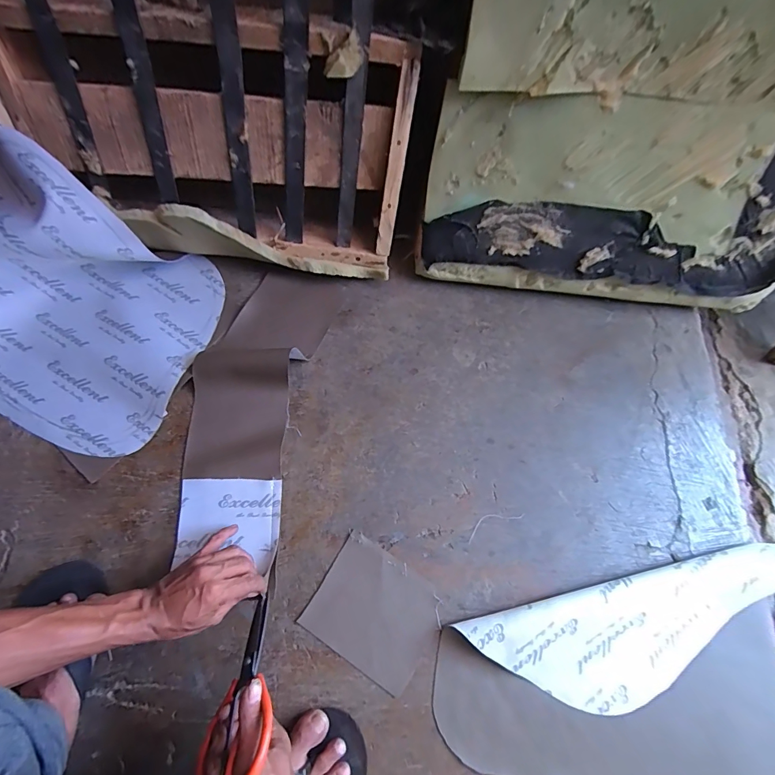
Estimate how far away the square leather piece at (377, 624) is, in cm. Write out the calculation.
Edges: (324, 577), (424, 653)
Physical span ≈ 16.9 cm
Span in the image = √((424 − 324)² + (653 − 577)²) = 126 px
Focal length ≈ 400 px
Distance from the camera = focal length × physical span / span in the image = 400 × 16.9 / 126 = 53.7 cm
